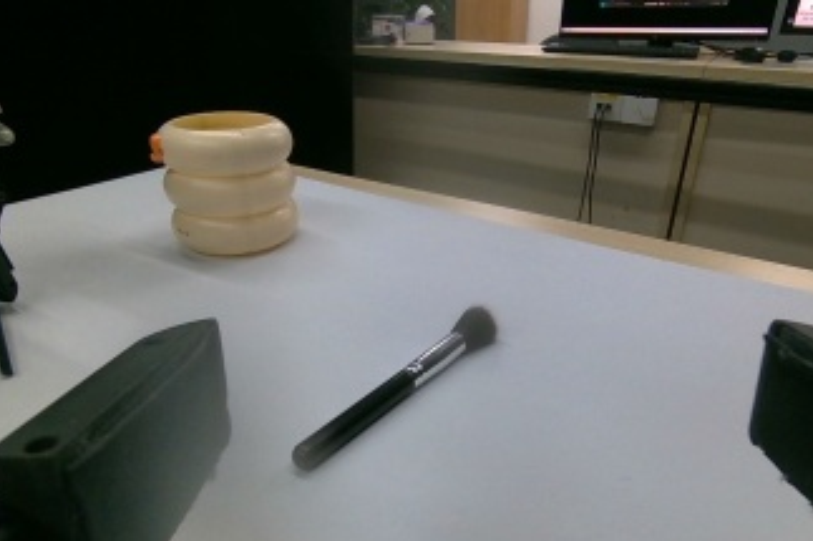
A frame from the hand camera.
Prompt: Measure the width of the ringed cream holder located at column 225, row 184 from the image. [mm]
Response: 96 mm

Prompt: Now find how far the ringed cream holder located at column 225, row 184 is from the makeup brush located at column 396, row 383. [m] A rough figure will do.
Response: 0.23 m

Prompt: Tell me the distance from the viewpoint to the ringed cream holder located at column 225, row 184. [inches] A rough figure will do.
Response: 16 in

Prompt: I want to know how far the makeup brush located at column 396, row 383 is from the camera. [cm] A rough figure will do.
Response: 28 cm

